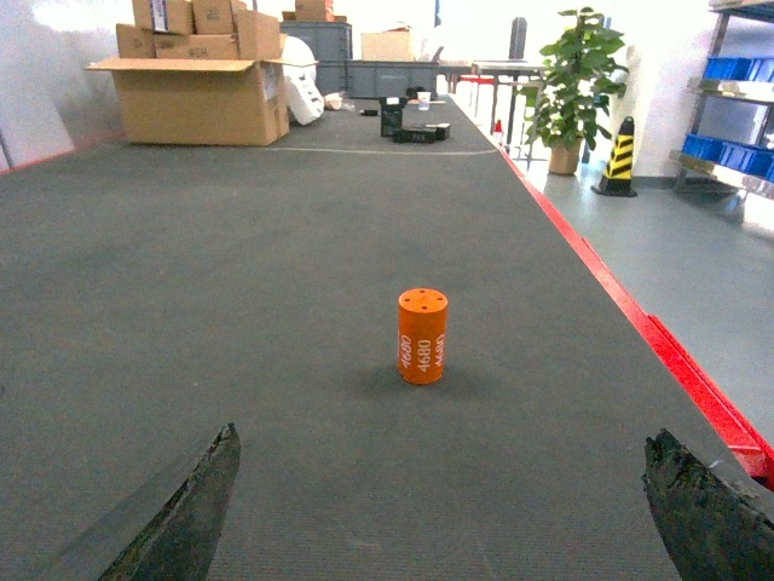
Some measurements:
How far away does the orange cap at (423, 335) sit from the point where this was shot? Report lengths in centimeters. The depth is 43.2 centimeters.
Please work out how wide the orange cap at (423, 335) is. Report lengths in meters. About 0.043 meters, judging by the image.
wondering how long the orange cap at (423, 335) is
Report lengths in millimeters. I'd put the orange cap at (423, 335) at 89 millimeters.
